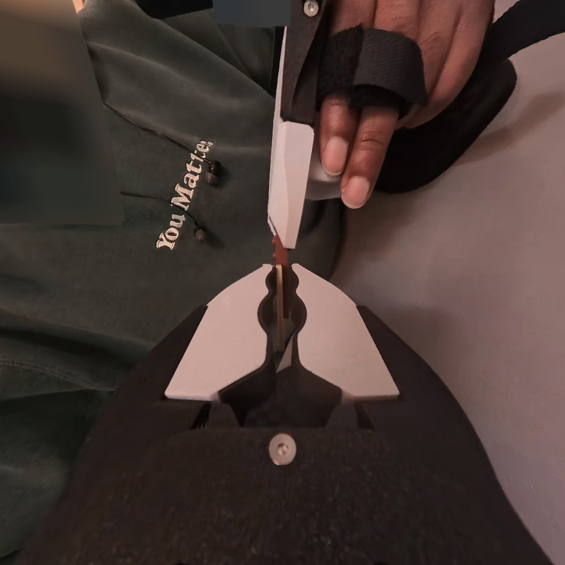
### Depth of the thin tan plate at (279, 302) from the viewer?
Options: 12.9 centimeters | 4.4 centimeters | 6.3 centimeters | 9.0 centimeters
12.9 centimeters

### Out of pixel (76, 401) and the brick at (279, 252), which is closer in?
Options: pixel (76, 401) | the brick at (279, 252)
the brick at (279, 252)

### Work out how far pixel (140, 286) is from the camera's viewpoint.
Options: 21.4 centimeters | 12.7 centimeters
21.4 centimeters

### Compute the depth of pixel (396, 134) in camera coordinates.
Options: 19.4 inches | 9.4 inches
9.4 inches

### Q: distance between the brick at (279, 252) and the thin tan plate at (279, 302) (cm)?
2.7 centimeters

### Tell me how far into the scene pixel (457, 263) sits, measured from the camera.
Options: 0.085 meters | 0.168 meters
0.168 meters

